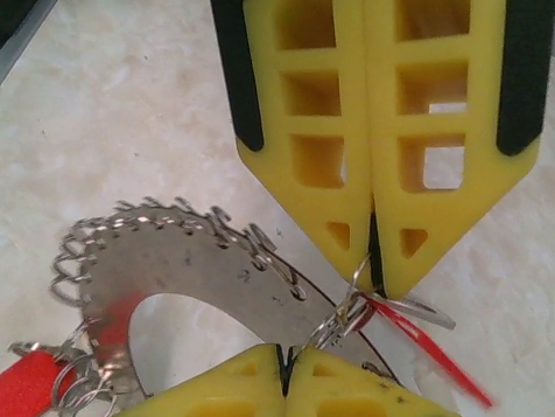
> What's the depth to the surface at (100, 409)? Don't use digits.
nineteen centimetres
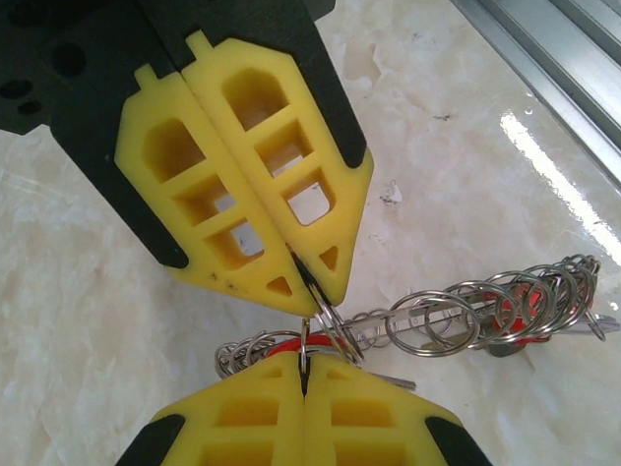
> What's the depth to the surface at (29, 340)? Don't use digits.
thirty-six centimetres
